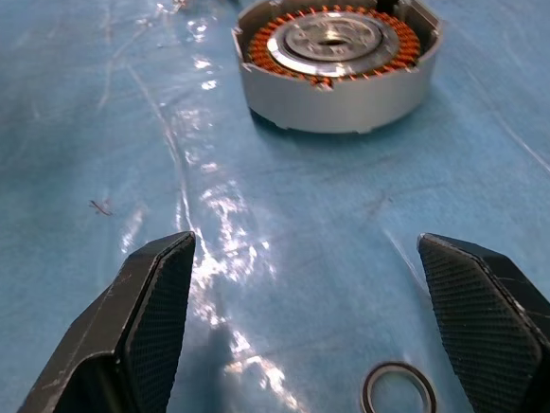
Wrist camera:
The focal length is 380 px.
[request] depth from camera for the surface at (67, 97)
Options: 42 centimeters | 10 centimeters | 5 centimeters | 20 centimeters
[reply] 20 centimeters
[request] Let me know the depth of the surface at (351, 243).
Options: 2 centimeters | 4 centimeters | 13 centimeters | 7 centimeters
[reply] 13 centimeters
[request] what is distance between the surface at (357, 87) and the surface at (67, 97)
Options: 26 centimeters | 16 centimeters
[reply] 16 centimeters
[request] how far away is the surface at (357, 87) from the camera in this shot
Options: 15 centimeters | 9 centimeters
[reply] 15 centimeters
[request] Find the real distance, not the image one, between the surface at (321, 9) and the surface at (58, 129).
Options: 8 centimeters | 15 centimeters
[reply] 15 centimeters
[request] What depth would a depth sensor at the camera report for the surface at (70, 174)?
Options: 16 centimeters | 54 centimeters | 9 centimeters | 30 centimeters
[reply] 16 centimeters
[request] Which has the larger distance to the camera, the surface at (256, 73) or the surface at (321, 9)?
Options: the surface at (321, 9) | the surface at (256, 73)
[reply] the surface at (321, 9)
